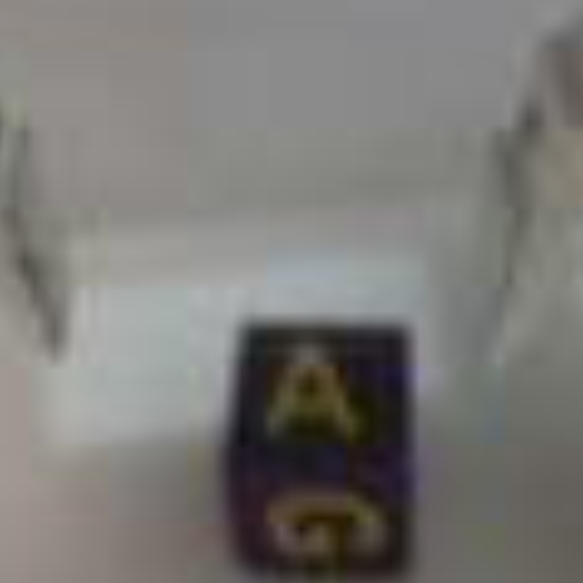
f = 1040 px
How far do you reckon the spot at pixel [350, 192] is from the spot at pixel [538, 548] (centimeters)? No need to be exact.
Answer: My estimate is 10cm.
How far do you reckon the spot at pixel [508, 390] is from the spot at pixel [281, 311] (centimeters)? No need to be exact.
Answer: My estimate is 5cm.
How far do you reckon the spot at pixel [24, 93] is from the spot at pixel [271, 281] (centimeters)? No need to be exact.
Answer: My estimate is 7cm.
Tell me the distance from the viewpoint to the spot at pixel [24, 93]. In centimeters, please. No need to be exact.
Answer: Depth: 24cm.
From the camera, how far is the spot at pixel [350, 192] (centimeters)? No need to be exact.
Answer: Close to 26cm.
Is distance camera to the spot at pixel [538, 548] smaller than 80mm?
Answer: No.
